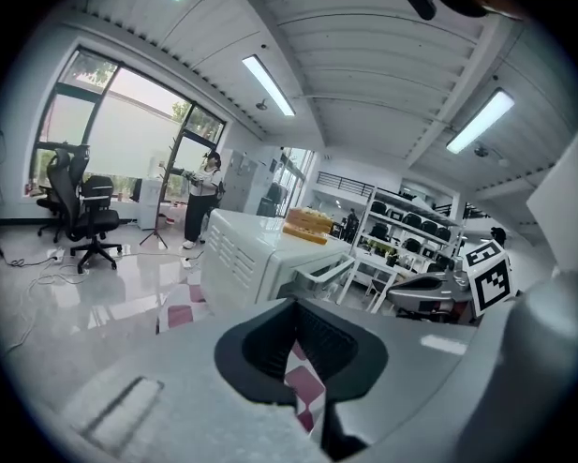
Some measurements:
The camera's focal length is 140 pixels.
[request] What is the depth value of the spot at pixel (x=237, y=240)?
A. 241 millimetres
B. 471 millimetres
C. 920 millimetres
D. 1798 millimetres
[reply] A. 241 millimetres
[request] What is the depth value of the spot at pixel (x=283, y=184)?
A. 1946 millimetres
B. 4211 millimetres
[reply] B. 4211 millimetres
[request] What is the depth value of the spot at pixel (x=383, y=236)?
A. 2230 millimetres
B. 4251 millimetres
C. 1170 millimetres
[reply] A. 2230 millimetres
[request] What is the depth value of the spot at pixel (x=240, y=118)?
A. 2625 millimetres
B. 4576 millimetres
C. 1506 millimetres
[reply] A. 2625 millimetres
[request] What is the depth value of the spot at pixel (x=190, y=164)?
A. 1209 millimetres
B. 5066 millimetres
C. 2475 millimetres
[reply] C. 2475 millimetres
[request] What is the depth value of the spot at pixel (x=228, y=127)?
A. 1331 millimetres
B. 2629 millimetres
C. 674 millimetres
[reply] B. 2629 millimetres
